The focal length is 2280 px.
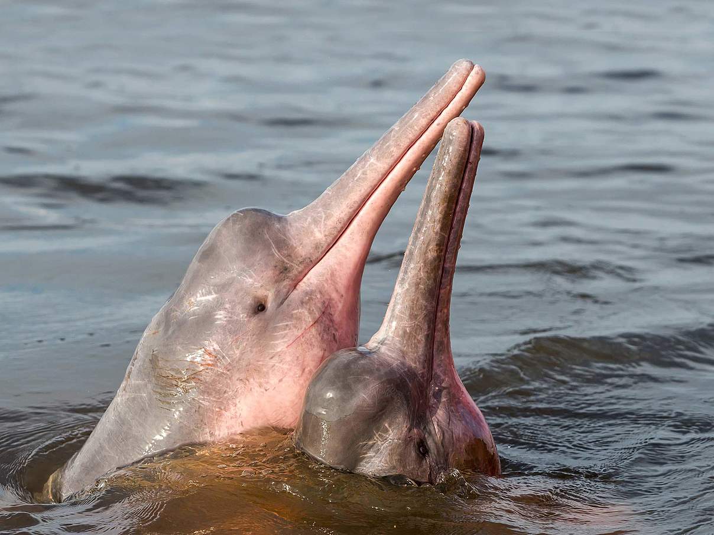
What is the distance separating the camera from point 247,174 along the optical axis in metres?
23.6

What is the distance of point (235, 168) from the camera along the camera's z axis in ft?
78.8

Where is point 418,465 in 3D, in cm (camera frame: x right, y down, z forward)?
(24, 77, 889)

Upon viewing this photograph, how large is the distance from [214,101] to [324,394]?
71.8ft

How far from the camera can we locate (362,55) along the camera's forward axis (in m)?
36.2

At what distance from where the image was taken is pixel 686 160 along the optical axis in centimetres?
2592

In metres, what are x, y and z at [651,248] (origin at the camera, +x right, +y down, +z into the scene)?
(2.51, -0.16, 19.47)

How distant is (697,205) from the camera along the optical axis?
22.4 meters

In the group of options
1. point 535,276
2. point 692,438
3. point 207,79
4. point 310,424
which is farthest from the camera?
point 207,79

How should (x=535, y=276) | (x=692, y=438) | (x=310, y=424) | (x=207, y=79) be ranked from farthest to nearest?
(x=207, y=79) > (x=535, y=276) > (x=692, y=438) > (x=310, y=424)

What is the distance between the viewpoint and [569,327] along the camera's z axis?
51.4ft

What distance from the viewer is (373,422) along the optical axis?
862 cm

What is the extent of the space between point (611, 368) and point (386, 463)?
18.9 ft

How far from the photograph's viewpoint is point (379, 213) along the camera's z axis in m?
9.53

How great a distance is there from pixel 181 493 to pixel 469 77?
206cm

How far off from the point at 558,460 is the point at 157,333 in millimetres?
2482

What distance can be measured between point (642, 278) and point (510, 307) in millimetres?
1828

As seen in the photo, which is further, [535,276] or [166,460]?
[535,276]

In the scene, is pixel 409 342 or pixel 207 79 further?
pixel 207 79

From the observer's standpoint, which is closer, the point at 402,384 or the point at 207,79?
the point at 402,384

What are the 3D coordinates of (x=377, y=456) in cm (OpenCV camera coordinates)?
(8, 72, 870)

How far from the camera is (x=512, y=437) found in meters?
11.9

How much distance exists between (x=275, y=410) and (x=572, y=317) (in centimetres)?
690
